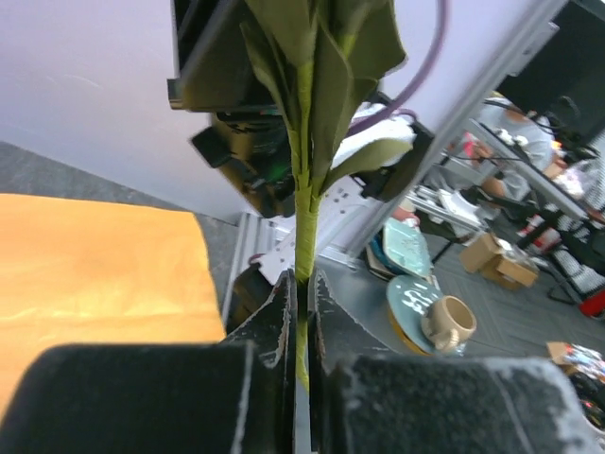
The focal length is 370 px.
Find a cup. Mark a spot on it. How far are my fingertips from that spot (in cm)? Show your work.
Where the fingertips would meet: pixel (303, 274), depth ≈ 14.9 cm
Cup: pixel (448, 323), depth ≈ 75.4 cm
Forward = object depth - fingertip depth = 75.4 - 14.9 = 60.5 cm
Right of the fingertips ≈ 29.0 cm
Down from the fingertips ≈ 17.7 cm
Total distance = √(forward² + right² + down²) = √(60.5² + 29.0² + 17.7²) = 69.4 cm
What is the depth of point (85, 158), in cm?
77.0
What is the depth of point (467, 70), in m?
0.671
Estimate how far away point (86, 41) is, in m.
0.637
